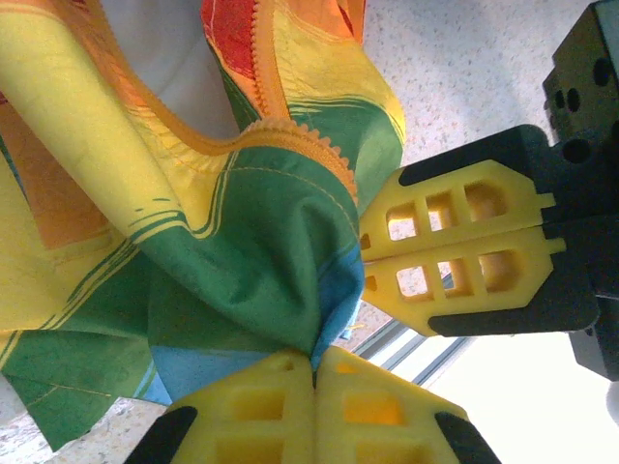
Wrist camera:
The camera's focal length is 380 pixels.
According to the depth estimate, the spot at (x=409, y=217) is twelve centimetres from the camera.
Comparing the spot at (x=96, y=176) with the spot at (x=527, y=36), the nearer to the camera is the spot at (x=96, y=176).
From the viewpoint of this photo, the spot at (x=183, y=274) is nine centimetres away.
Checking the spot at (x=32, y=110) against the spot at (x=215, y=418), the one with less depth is the spot at (x=215, y=418).
